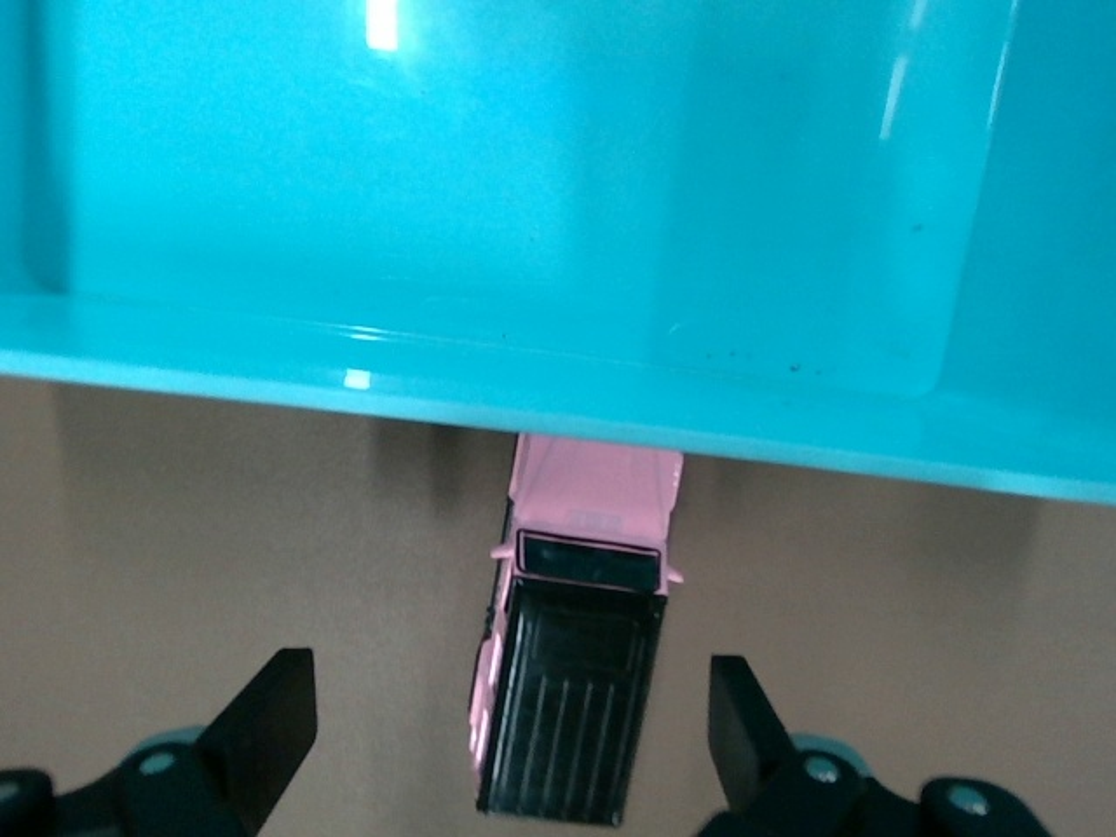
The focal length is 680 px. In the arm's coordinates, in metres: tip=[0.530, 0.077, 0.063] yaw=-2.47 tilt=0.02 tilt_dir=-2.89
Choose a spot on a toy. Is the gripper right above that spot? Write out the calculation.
Toy: at (576, 680)
Spot straight below the gripper: (519, 647)
Gap right in the image ≈ 0.015 m
Gap up in the image ≈ -0.010 m
Image right, in the arm's axes = (cos(yaw), sin(yaw)) = (cos(-2.47), sin(-2.47)) = (-0.783, -0.622)
Image up, in the arm's axes = (-sin(yaw), cos(yaw)) = (0.622, -0.783)
Move = gap right * image right + gap up * image up = 0.015 * (-0.783, -0.622) + (-0.010) * (0.622, -0.783) = (-0.018, -0.001) m
Goal = tip + move = (0.530, 0.077) + (-0.018, -0.001) = (0.512, 0.076) m
Length of the move = sqrt((-0.018)^2 + (-0.001)^2) = 0.018 m
Lined up (within 0.02 m)? 0.018 < 0.02, so yes
